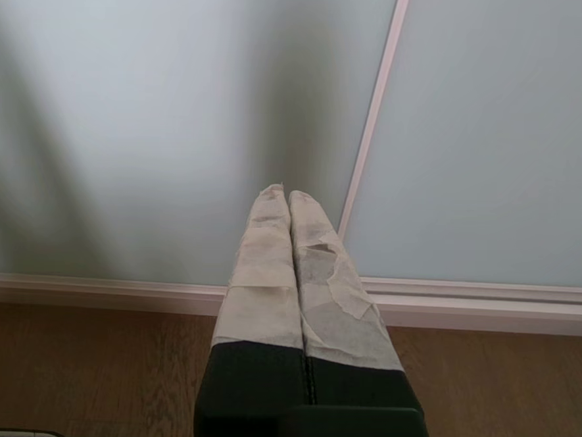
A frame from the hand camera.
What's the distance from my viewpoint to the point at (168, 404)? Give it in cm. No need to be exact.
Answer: Approx. 74 cm.
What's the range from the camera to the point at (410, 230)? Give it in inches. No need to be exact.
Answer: Approx. 29 in.
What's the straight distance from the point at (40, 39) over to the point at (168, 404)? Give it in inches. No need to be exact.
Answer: Approx. 24 in.
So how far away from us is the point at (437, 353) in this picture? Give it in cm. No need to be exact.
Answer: Approx. 89 cm.
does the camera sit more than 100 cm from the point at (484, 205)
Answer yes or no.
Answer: No.
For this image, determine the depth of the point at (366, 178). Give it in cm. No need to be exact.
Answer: Approx. 64 cm.
